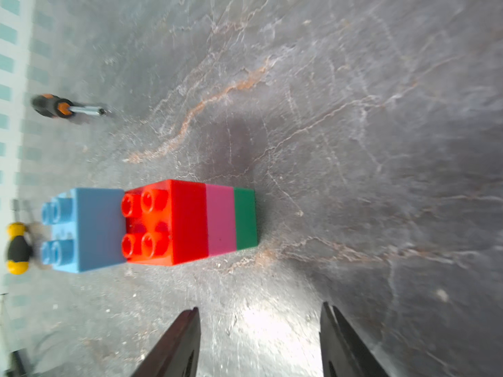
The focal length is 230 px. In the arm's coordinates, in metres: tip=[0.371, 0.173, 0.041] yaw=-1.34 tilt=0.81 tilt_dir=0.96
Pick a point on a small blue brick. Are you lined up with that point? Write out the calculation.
Small blue brick: at (89, 230)
Going straight down, the gripper lands at: (291, 307)
Gap right in the picture ≈ -0.055 m
Gap up in the picture ≈ 0.037 m
Picture right, in the arm's axes = (cos(yaw), sin(yaw)) = (cos(-1.34), sin(-1.34)) = (0.229, -0.973)
Picture up, in the arm's axes = (-sin(yaw), cos(yaw)) = (0.973, 0.229)
Move = gap right * picture right + gap up * picture up = -0.055 * (0.229, -0.973) + 0.037 * (0.973, 0.229) = (0.023, 0.062) m
Goal = tip + move = (0.371, 0.173) + (0.023, 0.062) = (0.394, 0.235) m
Length of the move = sqrt(0.023^2 + 0.062^2) = 0.066 m
Lined up (within 0.02 m)? 0.066 >= 0.02, so no
